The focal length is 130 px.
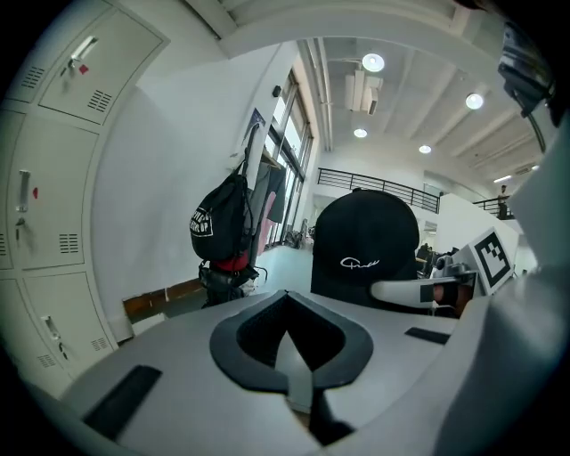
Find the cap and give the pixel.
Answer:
(363, 249)

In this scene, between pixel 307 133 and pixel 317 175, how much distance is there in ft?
6.25

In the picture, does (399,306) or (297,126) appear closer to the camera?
(399,306)

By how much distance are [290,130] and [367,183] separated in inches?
159.71

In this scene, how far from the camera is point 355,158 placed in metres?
5.24

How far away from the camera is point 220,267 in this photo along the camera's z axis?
734 millimetres

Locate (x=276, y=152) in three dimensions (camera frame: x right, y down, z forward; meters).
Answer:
(-0.186, -1.556, 2.601)

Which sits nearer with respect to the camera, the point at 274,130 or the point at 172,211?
the point at 172,211

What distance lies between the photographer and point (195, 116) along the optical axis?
762mm

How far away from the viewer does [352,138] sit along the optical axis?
204.12 inches

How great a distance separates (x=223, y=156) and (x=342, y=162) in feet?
18.77

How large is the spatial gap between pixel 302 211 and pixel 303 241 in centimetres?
119.8

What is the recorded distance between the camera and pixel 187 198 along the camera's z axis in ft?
3.12

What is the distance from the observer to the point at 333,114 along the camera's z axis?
4275mm

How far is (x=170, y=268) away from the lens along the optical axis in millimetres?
901

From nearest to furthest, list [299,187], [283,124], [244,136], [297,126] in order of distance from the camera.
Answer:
[244,136] → [283,124] → [297,126] → [299,187]

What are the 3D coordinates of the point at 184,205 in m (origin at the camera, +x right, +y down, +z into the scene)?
(-0.821, -0.177, 0.942)

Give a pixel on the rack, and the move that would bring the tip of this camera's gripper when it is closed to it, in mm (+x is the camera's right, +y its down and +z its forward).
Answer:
[250, 140], offset (-224, -594, 630)

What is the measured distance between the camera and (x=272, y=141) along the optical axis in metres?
2.48
